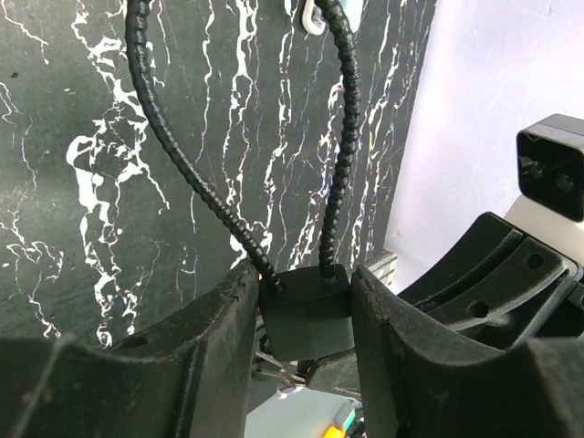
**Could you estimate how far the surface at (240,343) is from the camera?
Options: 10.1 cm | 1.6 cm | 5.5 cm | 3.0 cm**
10.1 cm

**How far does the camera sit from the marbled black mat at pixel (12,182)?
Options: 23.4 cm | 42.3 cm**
23.4 cm

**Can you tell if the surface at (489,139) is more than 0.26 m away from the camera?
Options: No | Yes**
Yes

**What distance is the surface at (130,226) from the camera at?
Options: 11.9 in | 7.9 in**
11.9 in

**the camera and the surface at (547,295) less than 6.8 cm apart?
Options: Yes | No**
No

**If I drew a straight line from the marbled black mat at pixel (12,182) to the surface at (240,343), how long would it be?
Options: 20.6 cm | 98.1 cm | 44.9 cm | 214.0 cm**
20.6 cm

